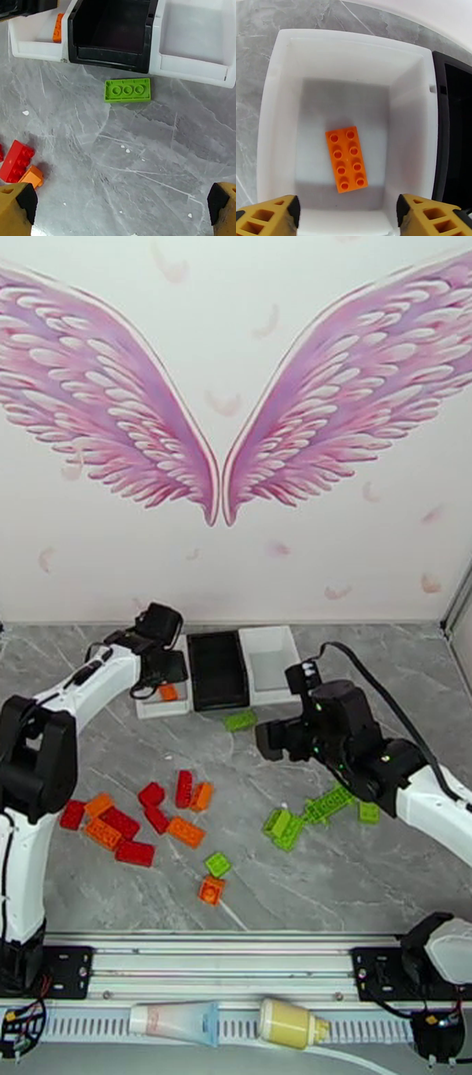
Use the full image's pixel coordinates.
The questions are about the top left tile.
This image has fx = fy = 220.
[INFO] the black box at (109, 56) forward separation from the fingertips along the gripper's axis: 23 centimetres
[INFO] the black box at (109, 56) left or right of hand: left
